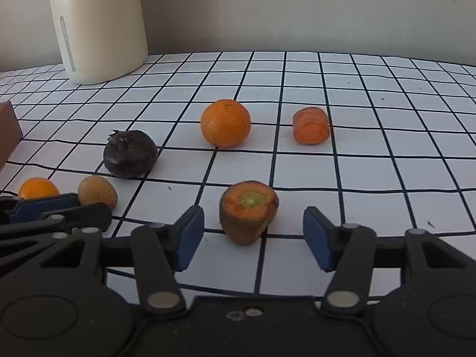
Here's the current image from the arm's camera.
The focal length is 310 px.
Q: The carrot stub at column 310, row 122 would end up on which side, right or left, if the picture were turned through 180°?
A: left
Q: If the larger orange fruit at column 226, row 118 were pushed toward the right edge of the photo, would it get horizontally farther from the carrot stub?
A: no
